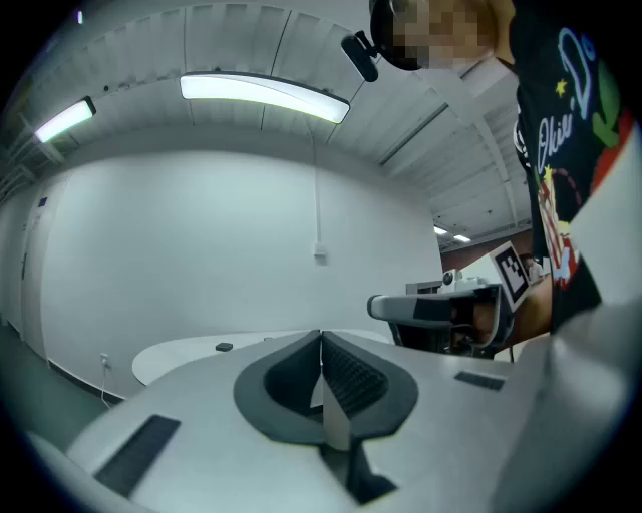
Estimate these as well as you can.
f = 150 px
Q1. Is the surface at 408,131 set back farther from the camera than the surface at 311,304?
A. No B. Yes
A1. B.

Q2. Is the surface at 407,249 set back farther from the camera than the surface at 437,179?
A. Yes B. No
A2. B.

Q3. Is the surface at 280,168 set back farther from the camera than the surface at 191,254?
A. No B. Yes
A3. B.

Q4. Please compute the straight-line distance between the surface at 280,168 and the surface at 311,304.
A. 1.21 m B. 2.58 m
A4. A.

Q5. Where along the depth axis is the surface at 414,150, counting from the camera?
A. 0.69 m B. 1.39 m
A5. B.

